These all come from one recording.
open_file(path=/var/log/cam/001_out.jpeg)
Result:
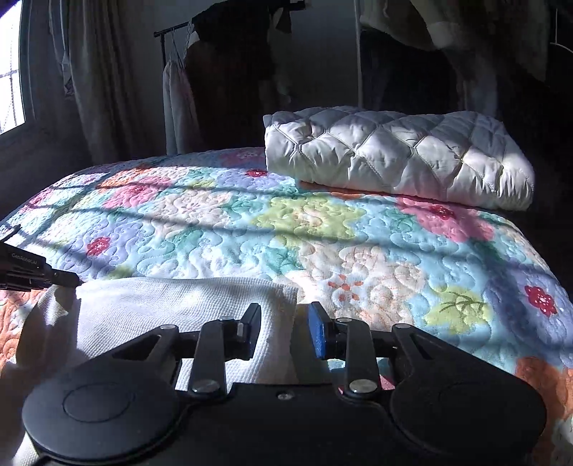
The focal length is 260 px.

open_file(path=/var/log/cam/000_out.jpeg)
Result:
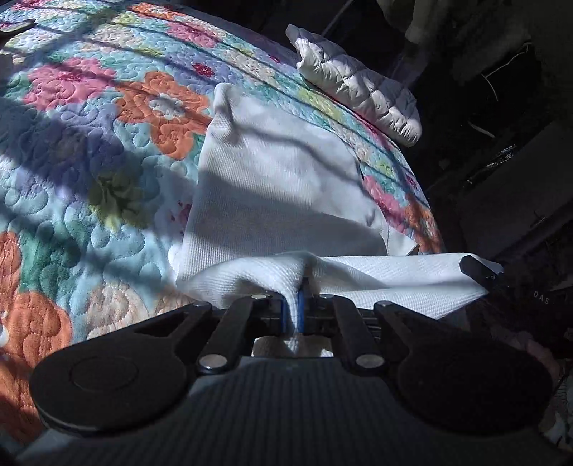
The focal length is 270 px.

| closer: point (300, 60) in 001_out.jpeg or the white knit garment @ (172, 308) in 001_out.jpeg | white knit garment @ (172, 308) in 001_out.jpeg |
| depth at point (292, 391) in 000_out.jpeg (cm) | 5 |
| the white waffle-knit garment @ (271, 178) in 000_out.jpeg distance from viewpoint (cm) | 33 |
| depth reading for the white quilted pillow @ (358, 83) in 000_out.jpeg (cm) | 71 |
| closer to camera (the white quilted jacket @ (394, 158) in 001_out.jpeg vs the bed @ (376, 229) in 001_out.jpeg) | bed |
